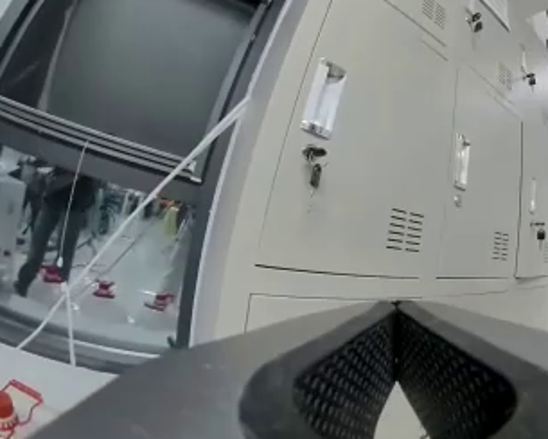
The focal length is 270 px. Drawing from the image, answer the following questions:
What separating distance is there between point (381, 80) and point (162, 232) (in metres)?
0.928

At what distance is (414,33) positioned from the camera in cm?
36.3

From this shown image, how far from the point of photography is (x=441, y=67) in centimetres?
38.3

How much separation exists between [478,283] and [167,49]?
1316 millimetres

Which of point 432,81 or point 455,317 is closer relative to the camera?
point 455,317

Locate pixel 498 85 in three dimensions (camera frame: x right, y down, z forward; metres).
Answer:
(0.515, -0.317, 0.437)

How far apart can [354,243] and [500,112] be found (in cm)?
49.8

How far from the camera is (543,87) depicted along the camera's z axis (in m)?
0.521

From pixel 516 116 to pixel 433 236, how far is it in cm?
45.8

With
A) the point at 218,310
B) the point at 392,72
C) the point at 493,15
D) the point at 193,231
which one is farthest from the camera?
the point at 193,231

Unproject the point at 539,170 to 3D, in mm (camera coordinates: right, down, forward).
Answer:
(729, -111, 503)

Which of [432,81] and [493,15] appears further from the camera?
[493,15]

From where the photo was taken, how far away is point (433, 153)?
386mm

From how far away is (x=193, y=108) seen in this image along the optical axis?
107.5 centimetres

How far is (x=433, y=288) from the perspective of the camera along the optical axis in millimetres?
398

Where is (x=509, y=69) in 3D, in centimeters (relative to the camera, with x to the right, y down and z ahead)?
(59.5, -39.5, 45.3)

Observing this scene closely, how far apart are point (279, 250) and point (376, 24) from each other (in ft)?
1.227

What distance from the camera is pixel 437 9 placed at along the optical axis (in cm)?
37.5

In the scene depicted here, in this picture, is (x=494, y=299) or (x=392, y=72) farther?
(x=494, y=299)

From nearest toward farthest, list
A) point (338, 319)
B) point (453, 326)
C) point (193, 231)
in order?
point (453, 326), point (338, 319), point (193, 231)

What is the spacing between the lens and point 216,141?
0.978 meters

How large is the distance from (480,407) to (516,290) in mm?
681

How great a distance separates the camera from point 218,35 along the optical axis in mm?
1062
